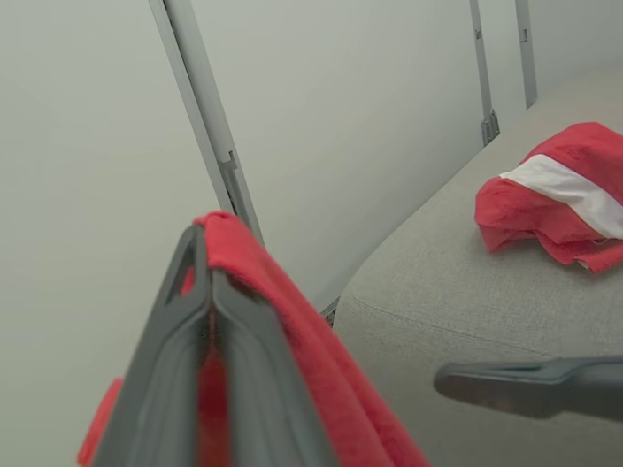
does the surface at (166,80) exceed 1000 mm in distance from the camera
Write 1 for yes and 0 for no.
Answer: 0
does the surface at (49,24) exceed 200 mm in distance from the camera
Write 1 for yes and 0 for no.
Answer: 1
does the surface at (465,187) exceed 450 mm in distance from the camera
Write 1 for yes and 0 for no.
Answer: 1
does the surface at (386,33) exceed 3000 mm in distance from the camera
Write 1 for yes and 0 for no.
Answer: 0
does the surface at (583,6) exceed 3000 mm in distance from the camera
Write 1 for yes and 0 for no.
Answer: 0
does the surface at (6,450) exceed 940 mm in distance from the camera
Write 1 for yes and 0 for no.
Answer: 0
